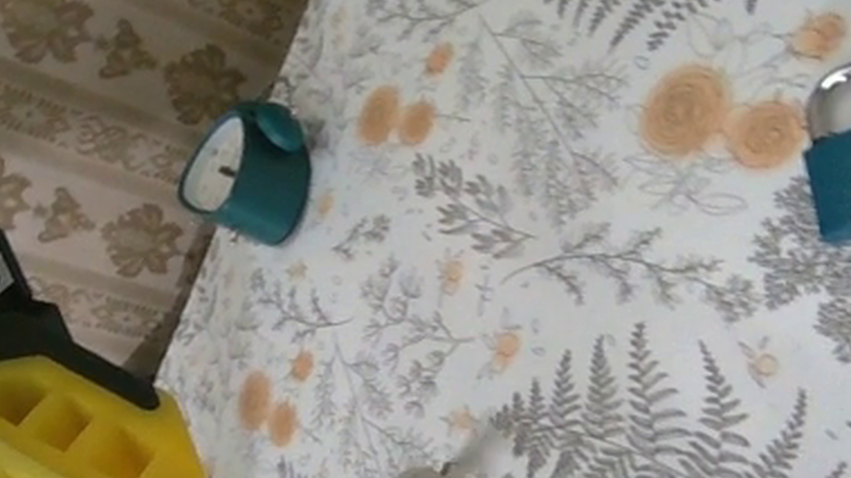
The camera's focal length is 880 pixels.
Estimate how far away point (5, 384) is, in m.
0.162
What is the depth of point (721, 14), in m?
0.365
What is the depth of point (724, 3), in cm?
36.5
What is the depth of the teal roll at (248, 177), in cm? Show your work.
Real span ≈ 8.8 cm
Edge pixels: (229, 229), (278, 103)
Span in pixels = √((278 - 229)² + (229 - 103)²) = 135 px
Distance from the camera = focal length × real span / span in pixels = 880 × 8.8 / 135 = 57.4 cm
